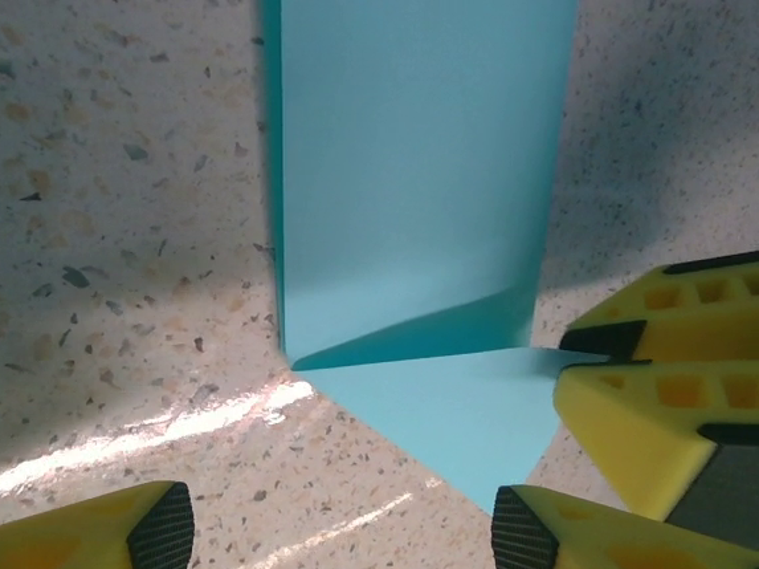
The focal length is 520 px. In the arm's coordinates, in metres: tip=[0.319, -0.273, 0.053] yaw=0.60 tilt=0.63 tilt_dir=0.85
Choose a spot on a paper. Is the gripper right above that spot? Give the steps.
Paper: at (415, 199)
Going straight down, the gripper lands at: (242, 410)
Error right in the image: about 0.052 m
Error up in the image: about 0.048 m
Image right, in the arm's axes = (cos(yaw), sin(yaw)) = (cos(0.60), sin(0.60)) = (0.825, 0.565)
Image up, in the arm's axes = (-sin(yaw), cos(yaw)) = (-0.565, 0.825)
Move = error right * image right + error up * image up = 0.052 * (0.825, 0.565) + 0.048 * (-0.565, 0.825) = (0.016, 0.069) m
New position = tip + move = (0.319, -0.273) + (0.016, 0.069) = (0.335, -0.204) m
Length of the move = sqrt(0.016^2 + 0.069^2) = 0.071 m
Lined up (within 0.02 m)? 0.071 >= 0.02, so no
